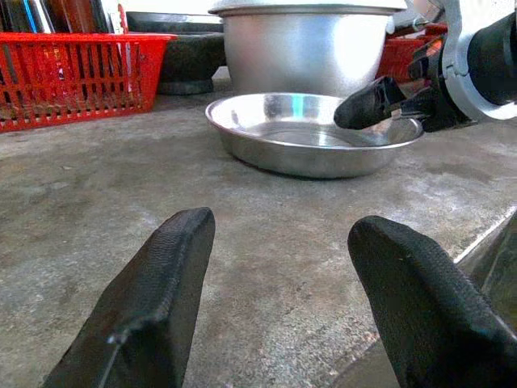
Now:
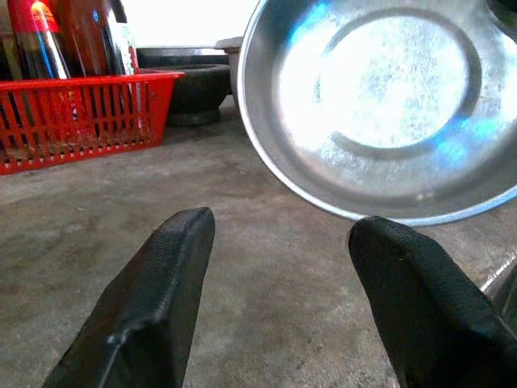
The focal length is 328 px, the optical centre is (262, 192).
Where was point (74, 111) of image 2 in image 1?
[60, 71]
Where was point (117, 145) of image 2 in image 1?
[106, 109]
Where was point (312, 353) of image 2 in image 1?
[301, 300]
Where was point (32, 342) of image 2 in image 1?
[16, 286]
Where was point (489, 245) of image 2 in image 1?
[480, 208]
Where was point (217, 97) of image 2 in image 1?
[211, 66]
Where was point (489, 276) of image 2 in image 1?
[479, 235]
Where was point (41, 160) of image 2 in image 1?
[26, 121]
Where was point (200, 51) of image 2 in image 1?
[194, 18]
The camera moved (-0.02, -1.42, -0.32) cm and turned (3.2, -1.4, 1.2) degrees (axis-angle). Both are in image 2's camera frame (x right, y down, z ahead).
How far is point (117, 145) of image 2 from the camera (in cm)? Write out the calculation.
Match in image 1: (106, 109)
Lens distortion: small
With the camera's turn undone = (106, 109) rotated by (-3.2, 1.4, -1.2) degrees = (116, 132)
Disparity in y = 132 - 145 = -13 px
Pixels from centre = 132 - 192 = -60 px
Depth = (focal length · move down - pixels from centre · move ahead) / disparity = (328 · (-1.42) - (-60) · (-0.32)) / (-13) = (-465.76 - 19.2) / (-13) = -484.96 / (-13) = 37.3 cm
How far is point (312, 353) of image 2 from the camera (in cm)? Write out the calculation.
Match in image 1: (301, 300)
Lens distortion: small
With the camera's turn undone = (301, 300) rotated by (-3.2, 1.4, -1.2) degrees = (313, 320)
Disparity in y = 320 - 353 = -33 px
Pixels from centre = 320 - 192 = 128 px
Depth = (focal length · move down - pixels from centre · move ahead) / disparity = (328 · (-1.42) - 128 · (-0.32)) / (-33) = (-465.76 - (-40.96)) / (-33) = -424.8 / (-33) = 12.9 cm
